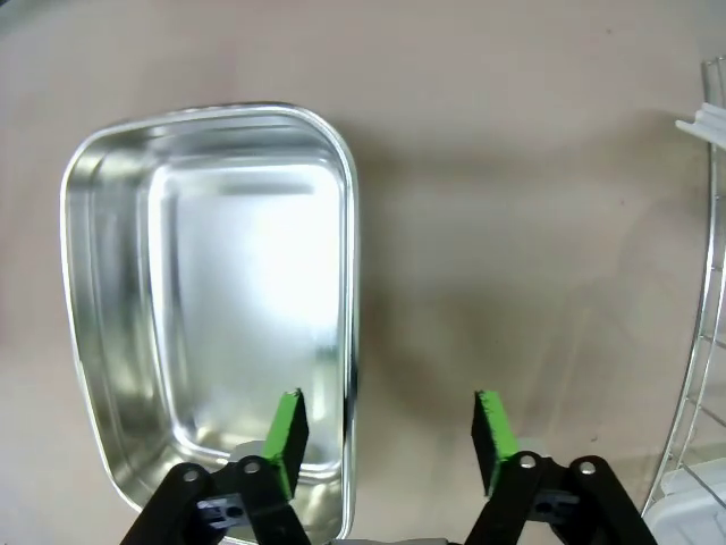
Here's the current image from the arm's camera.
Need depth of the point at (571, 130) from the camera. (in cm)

16.1 centimeters

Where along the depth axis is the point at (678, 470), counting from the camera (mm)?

171 millimeters

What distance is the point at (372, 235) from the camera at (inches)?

7.2 inches

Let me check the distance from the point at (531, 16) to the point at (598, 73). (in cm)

4.1 centimeters

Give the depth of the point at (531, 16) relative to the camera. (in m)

0.152 meters

